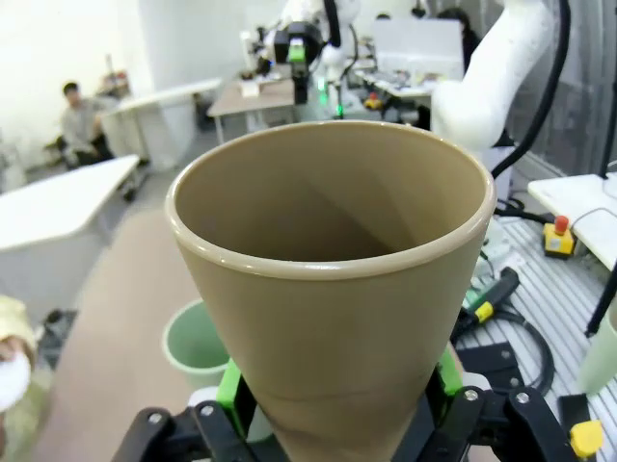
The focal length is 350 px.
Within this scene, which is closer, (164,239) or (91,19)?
(164,239)

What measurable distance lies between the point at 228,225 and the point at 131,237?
0.74 metres

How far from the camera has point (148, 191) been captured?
3199mm

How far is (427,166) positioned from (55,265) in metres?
1.46

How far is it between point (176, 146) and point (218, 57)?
5.029 ft

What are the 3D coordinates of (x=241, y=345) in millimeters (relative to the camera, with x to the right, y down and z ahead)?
(-16, 27, 83)

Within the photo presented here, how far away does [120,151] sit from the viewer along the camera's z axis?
10.754 ft

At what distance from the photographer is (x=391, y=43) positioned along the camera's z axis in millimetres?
1940

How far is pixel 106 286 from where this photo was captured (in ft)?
1.99

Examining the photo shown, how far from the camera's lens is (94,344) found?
483 millimetres

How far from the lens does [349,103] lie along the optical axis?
6.493 ft

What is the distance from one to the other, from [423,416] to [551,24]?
2.378ft

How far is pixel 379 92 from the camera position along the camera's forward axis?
208.1 cm

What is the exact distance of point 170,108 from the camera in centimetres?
350.9

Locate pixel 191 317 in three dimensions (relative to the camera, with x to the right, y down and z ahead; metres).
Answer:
(-0.108, 0.075, 0.311)

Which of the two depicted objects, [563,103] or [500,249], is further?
[563,103]

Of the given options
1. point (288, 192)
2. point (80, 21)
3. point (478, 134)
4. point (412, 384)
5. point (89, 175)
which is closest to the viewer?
point (412, 384)

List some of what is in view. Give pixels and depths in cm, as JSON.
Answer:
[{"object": "brown cup", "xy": [333, 290], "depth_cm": 6.1}]
